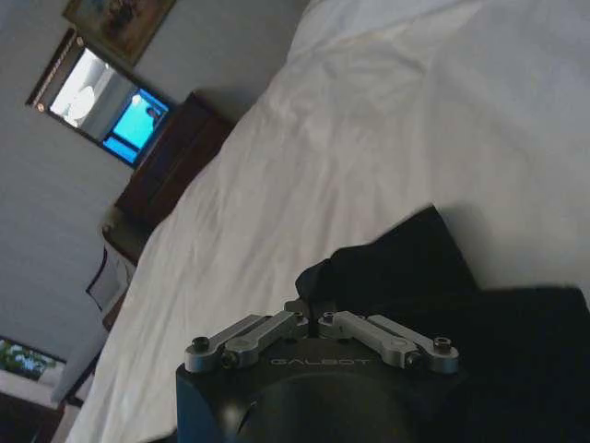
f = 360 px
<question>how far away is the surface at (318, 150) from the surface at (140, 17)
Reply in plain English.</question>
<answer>Looks like 9.9 ft.</answer>
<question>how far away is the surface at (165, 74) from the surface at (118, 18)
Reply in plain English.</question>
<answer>Looks like 1.7 ft.</answer>
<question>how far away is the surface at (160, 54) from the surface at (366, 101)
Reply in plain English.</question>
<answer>Looks like 9.8 ft.</answer>
